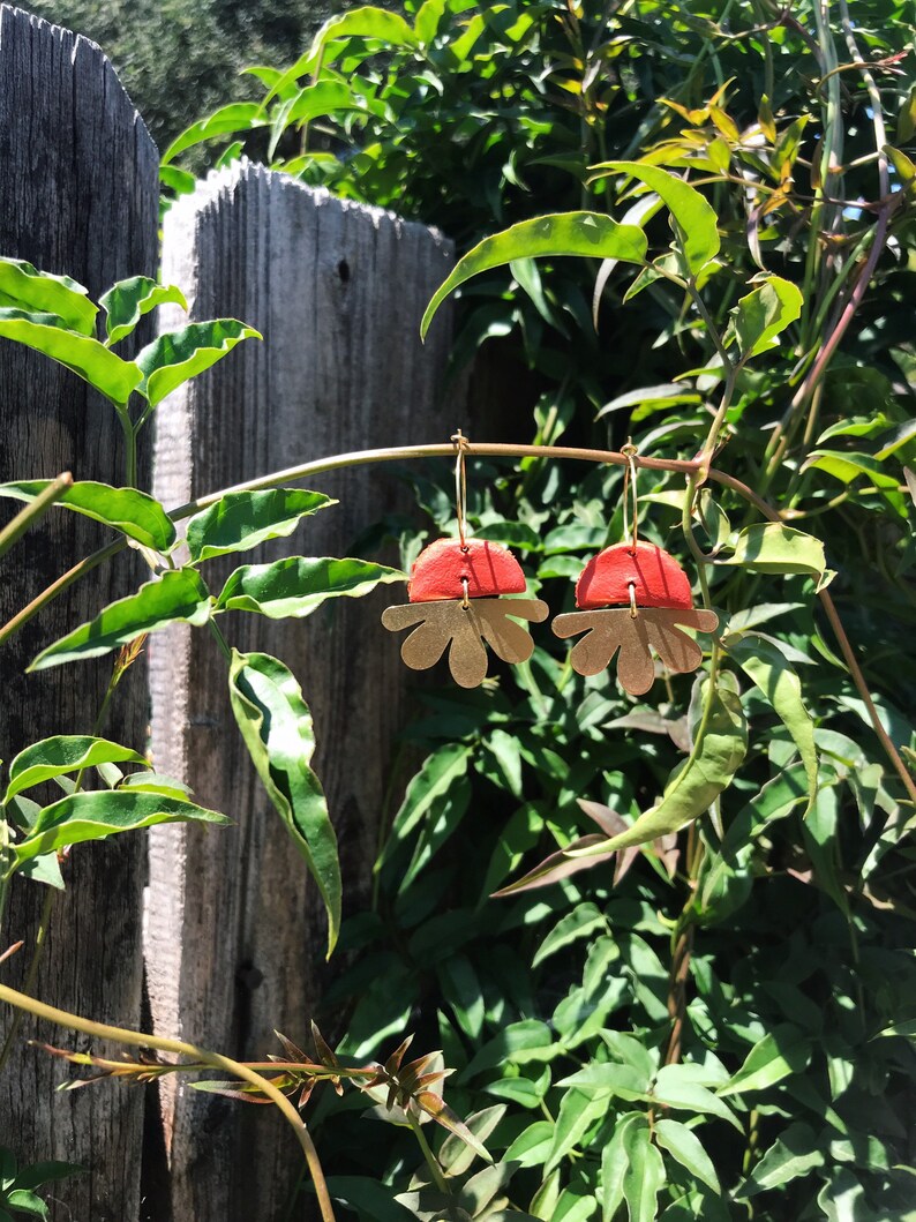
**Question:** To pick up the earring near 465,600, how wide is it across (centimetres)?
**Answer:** 4 centimetres.

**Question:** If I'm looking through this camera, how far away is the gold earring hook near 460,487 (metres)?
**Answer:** 0.36 metres.

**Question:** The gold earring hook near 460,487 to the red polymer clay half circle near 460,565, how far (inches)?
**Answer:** 1 inch.

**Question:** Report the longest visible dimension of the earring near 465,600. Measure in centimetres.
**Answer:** 6 centimetres.

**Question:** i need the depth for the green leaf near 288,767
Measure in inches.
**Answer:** 12 inches.

